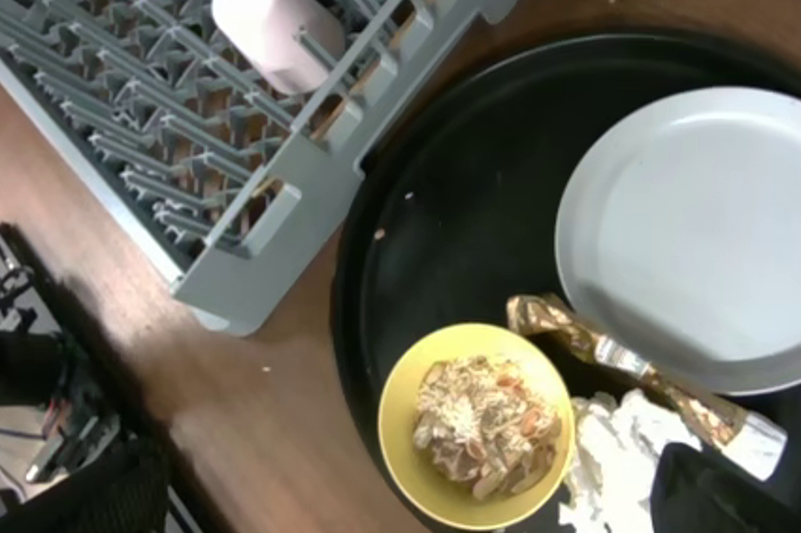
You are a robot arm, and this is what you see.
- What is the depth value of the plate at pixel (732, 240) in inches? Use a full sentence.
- Measured from the camera, the plate at pixel (732, 240) is 14.7in away.
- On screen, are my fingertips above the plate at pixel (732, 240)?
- No.
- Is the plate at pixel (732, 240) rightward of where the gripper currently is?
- Yes.
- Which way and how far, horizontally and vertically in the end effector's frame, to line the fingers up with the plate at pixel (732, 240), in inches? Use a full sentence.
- To center the plate at pixel (732, 240) on the tool axis, the gripper moves 7.8in to the right and 3.1in down.
